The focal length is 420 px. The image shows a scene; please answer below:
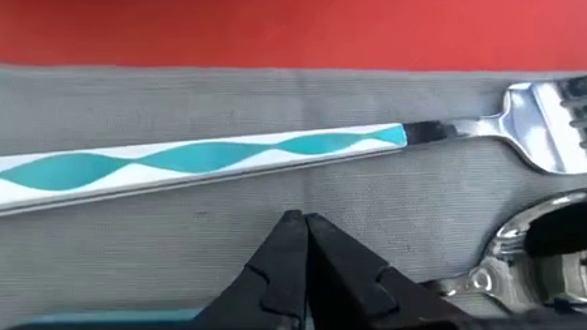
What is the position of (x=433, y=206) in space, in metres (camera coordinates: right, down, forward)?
(0.040, 0.012, 0.124)

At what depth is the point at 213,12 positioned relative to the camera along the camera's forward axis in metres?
0.141

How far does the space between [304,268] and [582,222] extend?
83mm

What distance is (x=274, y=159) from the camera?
118 millimetres

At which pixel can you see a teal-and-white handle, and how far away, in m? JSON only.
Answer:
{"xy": [183, 162], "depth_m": 0.117}

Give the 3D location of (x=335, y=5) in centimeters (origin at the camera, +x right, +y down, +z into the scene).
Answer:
(1.4, -5.4, 14.3)

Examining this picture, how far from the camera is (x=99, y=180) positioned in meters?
0.114

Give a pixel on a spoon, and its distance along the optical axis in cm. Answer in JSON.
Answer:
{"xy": [575, 245], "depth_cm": 11.4}

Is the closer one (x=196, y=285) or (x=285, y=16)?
(x=196, y=285)

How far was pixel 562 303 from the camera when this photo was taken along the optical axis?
111 millimetres

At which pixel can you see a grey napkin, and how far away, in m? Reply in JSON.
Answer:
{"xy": [106, 116], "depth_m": 0.128}

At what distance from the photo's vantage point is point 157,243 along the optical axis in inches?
4.62

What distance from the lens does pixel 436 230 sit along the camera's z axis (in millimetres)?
122

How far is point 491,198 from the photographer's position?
12.5 cm

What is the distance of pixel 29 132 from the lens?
4.94 inches

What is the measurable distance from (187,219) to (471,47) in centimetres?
10.4

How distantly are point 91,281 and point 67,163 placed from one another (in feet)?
0.109

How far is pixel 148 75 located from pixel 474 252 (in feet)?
0.363

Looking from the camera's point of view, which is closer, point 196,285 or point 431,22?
point 196,285
